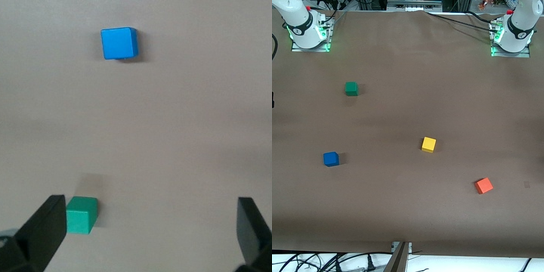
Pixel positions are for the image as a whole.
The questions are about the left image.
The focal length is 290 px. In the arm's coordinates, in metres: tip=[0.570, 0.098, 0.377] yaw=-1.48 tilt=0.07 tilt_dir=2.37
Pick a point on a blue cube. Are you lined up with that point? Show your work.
Blue cube: pixel (119, 43)
Spot straight below the gripper: (178, 96)
Error right in the image: about -0.092 m
Error up in the image: about 0.096 m
Image right, in the arm's axes = (cos(yaw), sin(yaw)) = (cos(-1.48), sin(-1.48)) = (0.091, -0.996)
Image up, in the arm's axes = (-sin(yaw), cos(yaw)) = (0.996, 0.091)
Move = error right * image right + error up * image up = -0.092 * (0.091, -0.996) + 0.096 * (0.996, 0.091) = (0.087, 0.100) m
New position = tip + move = (0.570, 0.098) + (0.087, 0.100) = (0.657, 0.198) m
Distance to move = sqrt(0.087^2 + 0.100^2) = 0.133 m
Lined up (within 0.02 m)? 0.133 >= 0.02, so no
